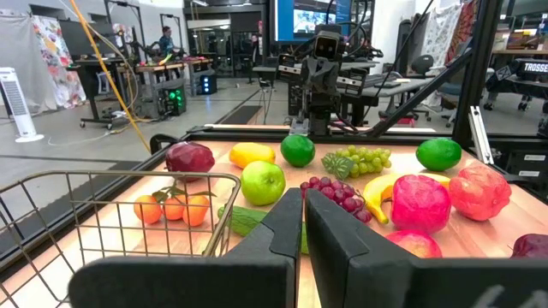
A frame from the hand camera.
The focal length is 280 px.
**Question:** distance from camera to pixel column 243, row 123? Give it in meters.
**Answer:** 4.31

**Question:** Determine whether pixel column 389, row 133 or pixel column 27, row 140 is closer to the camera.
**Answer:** pixel column 389, row 133

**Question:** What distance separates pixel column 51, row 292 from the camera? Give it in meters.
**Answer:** 0.28

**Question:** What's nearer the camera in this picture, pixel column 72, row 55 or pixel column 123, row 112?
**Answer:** pixel column 72, row 55

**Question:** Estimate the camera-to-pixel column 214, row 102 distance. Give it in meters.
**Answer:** 5.70

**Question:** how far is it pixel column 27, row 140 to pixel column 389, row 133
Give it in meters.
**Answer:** 4.53

